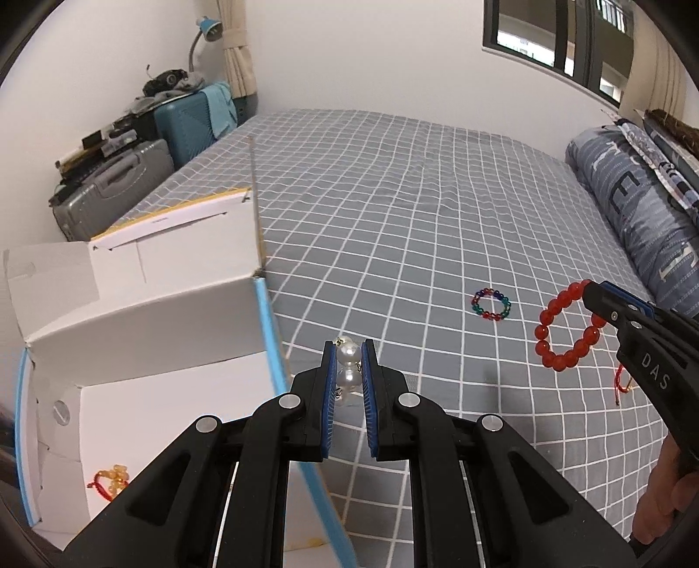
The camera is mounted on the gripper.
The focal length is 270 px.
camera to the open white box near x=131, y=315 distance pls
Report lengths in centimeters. ~18.4 centimeters.
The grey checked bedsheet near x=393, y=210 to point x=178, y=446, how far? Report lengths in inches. ~21.6 inches.
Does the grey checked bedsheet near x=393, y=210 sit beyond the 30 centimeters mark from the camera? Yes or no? Yes.
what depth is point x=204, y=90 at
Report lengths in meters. ~0.742 meters.
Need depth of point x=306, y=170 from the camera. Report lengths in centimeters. ~67.1 centimeters.
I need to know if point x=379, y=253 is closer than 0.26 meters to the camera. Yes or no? No.
